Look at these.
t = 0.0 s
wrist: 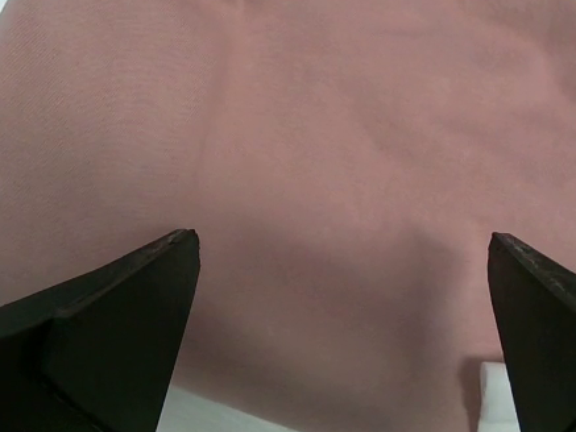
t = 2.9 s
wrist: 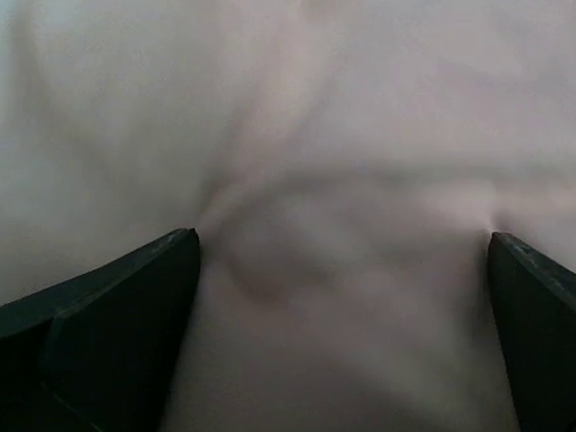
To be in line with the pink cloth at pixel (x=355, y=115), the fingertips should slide 0.4cm right.
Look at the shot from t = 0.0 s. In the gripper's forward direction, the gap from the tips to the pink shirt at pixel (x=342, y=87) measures 6.9cm.
